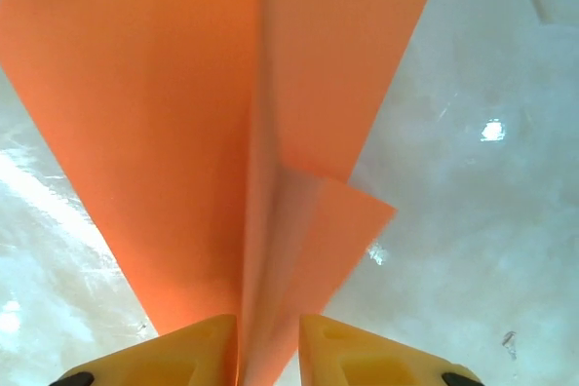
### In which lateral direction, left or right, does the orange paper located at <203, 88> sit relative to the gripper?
left

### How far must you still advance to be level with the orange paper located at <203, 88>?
2.9 cm

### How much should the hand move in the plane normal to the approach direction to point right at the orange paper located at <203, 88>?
1.7 cm left; 5.3 cm up

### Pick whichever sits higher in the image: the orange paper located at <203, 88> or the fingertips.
the orange paper located at <203, 88>

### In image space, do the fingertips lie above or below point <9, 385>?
above

